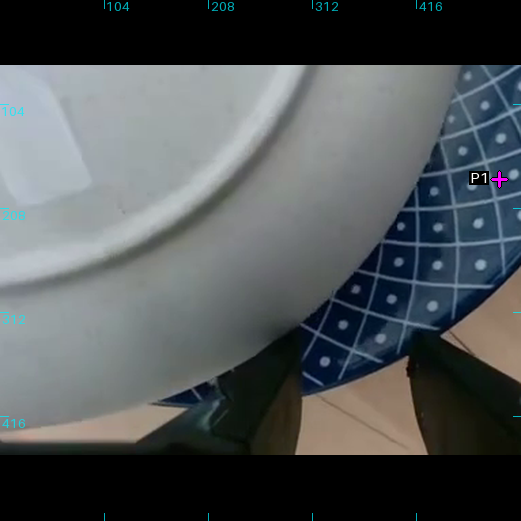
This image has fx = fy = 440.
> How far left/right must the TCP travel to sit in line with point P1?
34 millimeters right.
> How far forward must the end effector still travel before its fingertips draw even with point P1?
About 15 millimeters.
